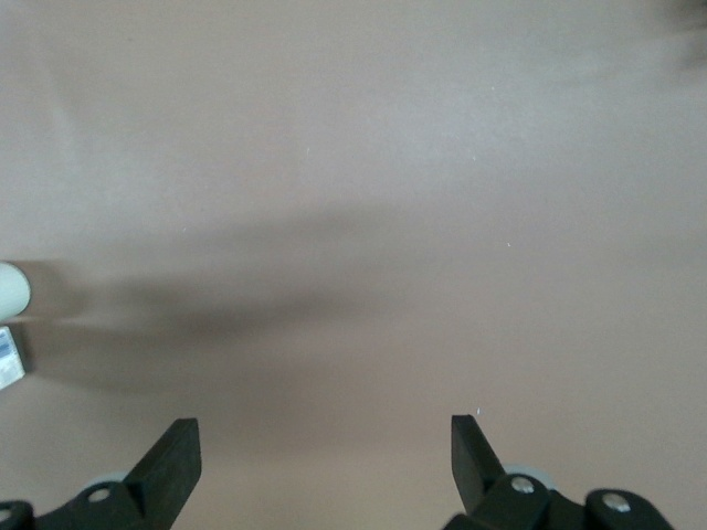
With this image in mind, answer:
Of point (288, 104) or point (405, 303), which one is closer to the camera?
point (288, 104)

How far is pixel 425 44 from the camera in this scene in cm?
47.6

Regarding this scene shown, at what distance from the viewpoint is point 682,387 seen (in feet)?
1.76

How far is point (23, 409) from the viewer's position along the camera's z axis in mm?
623

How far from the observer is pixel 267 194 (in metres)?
0.53

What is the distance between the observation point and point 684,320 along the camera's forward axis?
0.52 m

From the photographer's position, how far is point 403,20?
472 millimetres

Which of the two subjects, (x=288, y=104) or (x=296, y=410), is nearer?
(x=288, y=104)

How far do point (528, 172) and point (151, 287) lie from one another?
0.50 m

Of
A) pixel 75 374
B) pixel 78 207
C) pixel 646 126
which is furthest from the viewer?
pixel 75 374

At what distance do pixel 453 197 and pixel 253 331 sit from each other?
309 millimetres

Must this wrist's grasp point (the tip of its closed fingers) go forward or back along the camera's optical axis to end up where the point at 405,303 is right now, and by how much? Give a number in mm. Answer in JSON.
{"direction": "forward", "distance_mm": 379}

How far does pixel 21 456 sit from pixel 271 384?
1.361ft

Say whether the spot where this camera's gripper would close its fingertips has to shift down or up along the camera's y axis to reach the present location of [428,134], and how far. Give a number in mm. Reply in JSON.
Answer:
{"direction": "up", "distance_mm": 214}

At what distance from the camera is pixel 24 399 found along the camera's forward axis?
0.62m

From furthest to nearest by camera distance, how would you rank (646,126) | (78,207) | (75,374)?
(75,374) > (78,207) > (646,126)

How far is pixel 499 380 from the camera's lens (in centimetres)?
55.5

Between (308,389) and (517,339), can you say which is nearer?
(517,339)

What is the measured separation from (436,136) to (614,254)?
25.6 centimetres

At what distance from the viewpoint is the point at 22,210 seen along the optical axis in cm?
55.6

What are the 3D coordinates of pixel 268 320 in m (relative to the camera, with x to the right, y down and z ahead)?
(-0.115, 0.071, 0.563)

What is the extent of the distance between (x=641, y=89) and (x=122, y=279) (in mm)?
670

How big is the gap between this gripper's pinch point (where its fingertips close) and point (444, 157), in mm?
403

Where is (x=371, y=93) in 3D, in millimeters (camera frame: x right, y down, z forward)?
(18, -200, 492)

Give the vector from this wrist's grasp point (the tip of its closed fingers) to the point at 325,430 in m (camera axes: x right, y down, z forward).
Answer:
(-0.032, 0.167, 0.427)

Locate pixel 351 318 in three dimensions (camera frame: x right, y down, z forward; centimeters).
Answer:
(-0.6, 6.7, 55.3)

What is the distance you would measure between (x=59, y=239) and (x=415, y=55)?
510 mm
